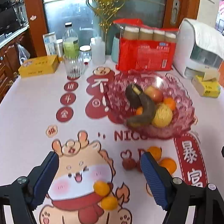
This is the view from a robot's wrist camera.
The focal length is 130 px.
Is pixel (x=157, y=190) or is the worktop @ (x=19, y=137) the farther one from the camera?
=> the worktop @ (x=19, y=137)
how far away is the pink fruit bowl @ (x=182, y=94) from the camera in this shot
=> 39.8 cm
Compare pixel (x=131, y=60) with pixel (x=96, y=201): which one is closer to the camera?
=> pixel (x=96, y=201)
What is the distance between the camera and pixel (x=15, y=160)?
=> 27.1 cm
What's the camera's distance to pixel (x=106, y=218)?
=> 21.3 cm
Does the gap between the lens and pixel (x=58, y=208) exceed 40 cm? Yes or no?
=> no
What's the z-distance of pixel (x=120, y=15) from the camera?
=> 52.4 cm
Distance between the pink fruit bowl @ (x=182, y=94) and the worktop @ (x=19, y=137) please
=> 53.7 cm
